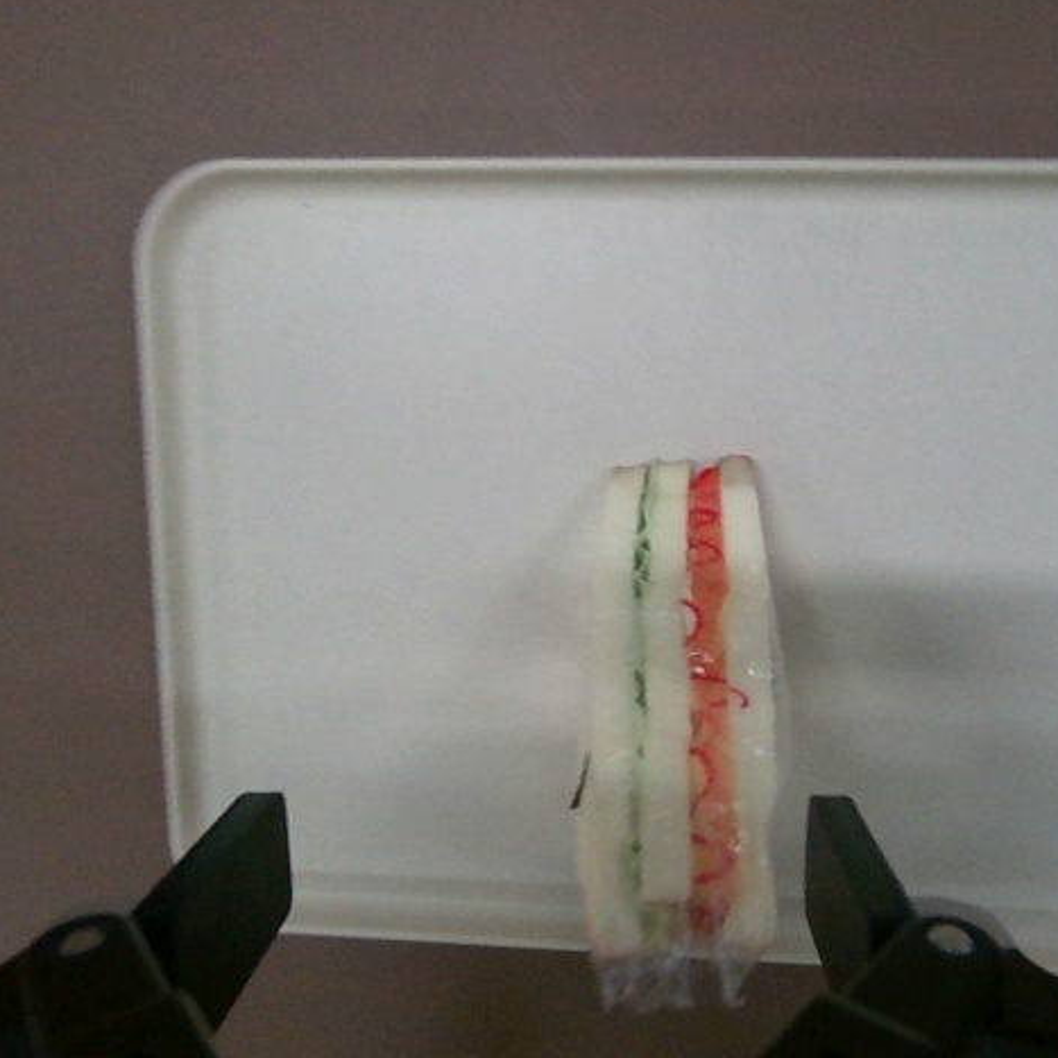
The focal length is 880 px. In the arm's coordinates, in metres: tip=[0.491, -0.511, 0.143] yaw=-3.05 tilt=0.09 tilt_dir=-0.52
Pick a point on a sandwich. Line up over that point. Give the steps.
Sandwich: at (683, 730)
Spot straight below the gripper: (590, 699)
Error right in the picture: about 0.024 m
Error up in the picture: about -0.005 m
Picture right, in the arm's axes = (cos(yaw), sin(yaw)) = (cos(-3.05), sin(-3.05)) = (-0.996, -0.091)
Picture up, in the arm's axes = (-sin(yaw), cos(yaw)) = (0.091, -0.996)
Move = error right * picture right + error up * picture up = 0.024 * (-0.996, -0.091) + (-0.005) * (0.091, -0.996) = (-0.024, 0.003) m
Goal = tip + move = (0.491, -0.511) + (-0.024, 0.003) = (0.467, -0.508) m
Distance to move = sqrt((-0.024)^2 + 0.003^2) = 0.024 m
Already lined up (within 0.02 m)? 0.024 >= 0.02, so no
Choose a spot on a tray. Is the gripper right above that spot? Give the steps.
Tray: at (345, 427)
Spot straight below the gripper: (590, 699)
Error right in the picture: about -0.089 m
Error up in the picture: about 0.071 m
Picture right, in the arm's axes = (cos(yaw), sin(yaw)) = (cos(-3.05), sin(-3.05)) = (-0.996, -0.091)
Picture up, in the arm's axes = (-sin(yaw), cos(yaw)) = (0.091, -0.996)
Move = error right * picture right + error up * picture up = -0.089 * (-0.996, -0.091) + 0.071 * (0.091, -0.996) = (0.095, -0.063) m
Goal = tip + move = (0.491, -0.511) + (0.095, -0.063) = (0.586, -0.574) m
Distance to move = sqrt(0.095^2 + (-0.063)^2) = 0.114 m
Lined up (within 0.02 m)? 0.114 >= 0.02, so no
